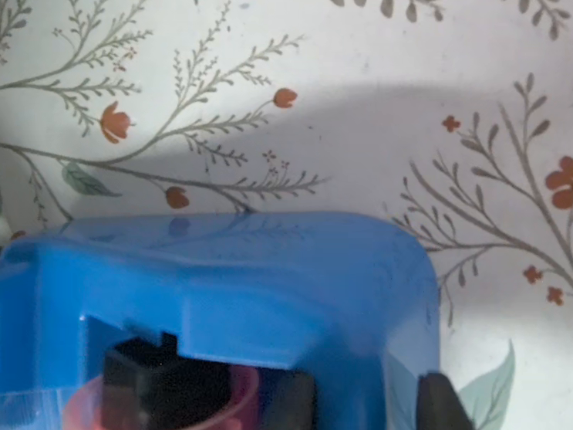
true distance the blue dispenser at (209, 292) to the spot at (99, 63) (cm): 10
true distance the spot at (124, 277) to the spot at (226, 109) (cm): 5
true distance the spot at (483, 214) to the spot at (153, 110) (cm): 10
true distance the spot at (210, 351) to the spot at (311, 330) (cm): 2
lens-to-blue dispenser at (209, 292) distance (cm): 10
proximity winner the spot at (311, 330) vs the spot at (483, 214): spot at (311, 330)
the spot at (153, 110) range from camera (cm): 17
